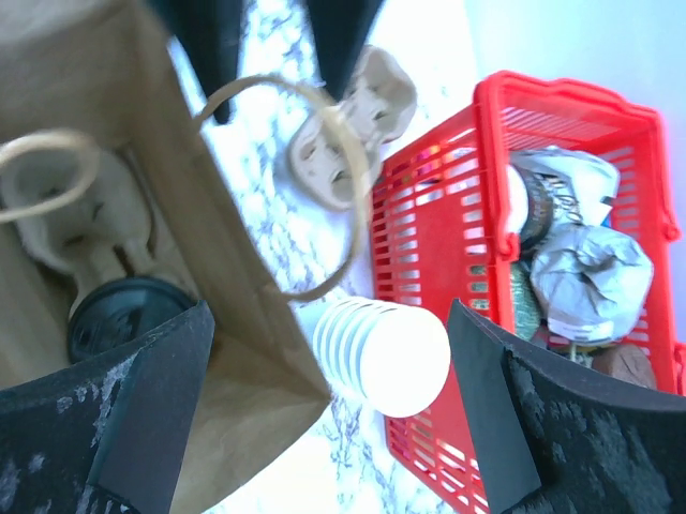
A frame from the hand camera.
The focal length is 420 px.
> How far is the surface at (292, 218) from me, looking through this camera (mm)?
Roughly 508mm.
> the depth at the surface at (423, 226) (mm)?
Roughly 446mm.
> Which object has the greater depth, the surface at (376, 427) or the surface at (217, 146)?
The surface at (376, 427).
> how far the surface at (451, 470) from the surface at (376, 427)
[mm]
Roughly 140mm.
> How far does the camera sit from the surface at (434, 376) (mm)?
Roughly 357mm.
